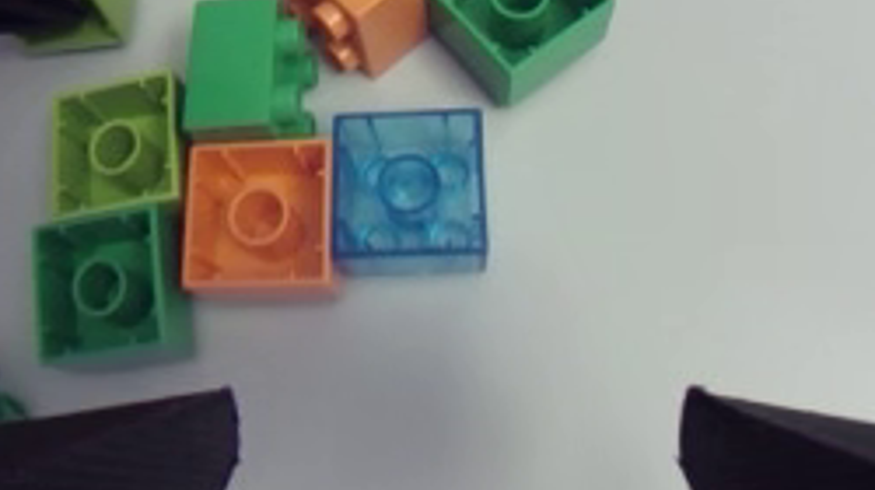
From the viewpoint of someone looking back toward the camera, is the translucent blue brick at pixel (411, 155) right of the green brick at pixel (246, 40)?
no

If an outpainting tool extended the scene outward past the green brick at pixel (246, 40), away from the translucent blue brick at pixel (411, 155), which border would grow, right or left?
left

